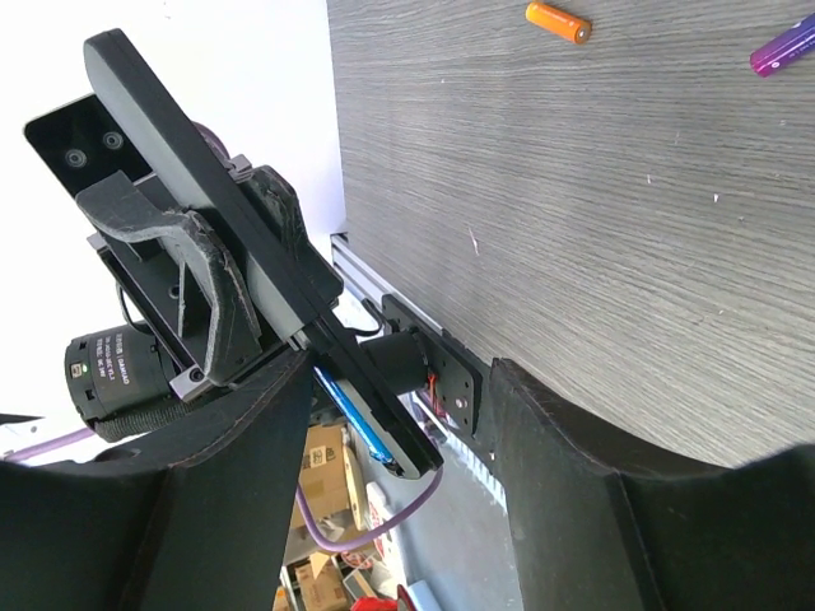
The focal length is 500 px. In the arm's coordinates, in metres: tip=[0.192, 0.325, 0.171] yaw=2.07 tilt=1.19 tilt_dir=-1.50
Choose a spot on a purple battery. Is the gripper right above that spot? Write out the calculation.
Purple battery: at (796, 41)
Going straight down, the gripper lands at: (400, 365)
Gap right in the picture ≈ -0.003 m
Gap up in the picture ≈ 0.087 m
Picture right, in the arm's axes = (cos(yaw), sin(yaw)) = (cos(2.07), sin(2.07)) = (-0.479, 0.878)
Picture up, in the arm's axes = (-sin(yaw), cos(yaw)) = (-0.878, -0.479)
Move = gap right × picture right + gap up × picture up = -0.003 × (-0.479, 0.878) + 0.087 × (-0.878, -0.479) = (-0.075, -0.044) m
Target = tip + move = (0.192, 0.325) + (-0.075, -0.044) = (0.117, 0.281) m
Length of the move = √((-0.075)² + (-0.044)²) = 0.087 m
Lined up (within 0.02 m)? 0.087 ≥ 0.02, so no
